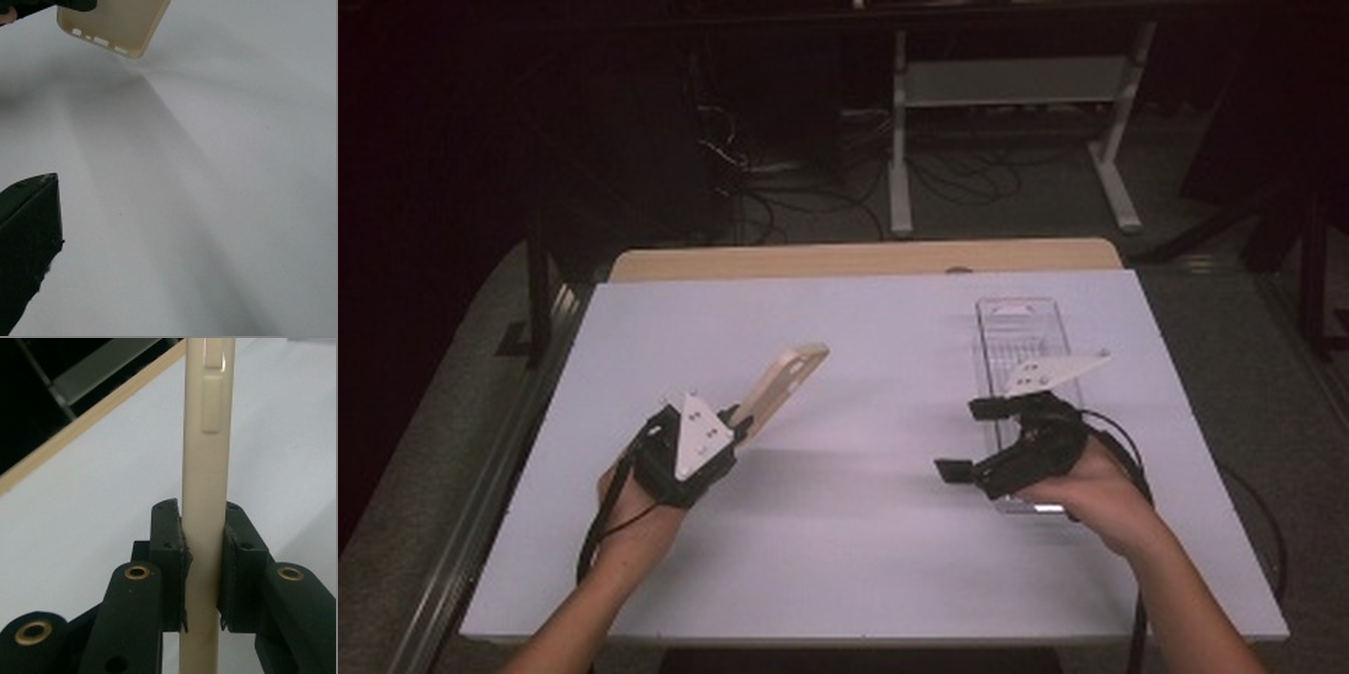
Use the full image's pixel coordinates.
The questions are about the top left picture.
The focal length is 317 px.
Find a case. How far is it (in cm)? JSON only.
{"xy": [115, 21], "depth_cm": 26.5}
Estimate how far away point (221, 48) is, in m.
0.31
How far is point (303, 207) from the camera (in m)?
0.19
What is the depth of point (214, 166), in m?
0.23
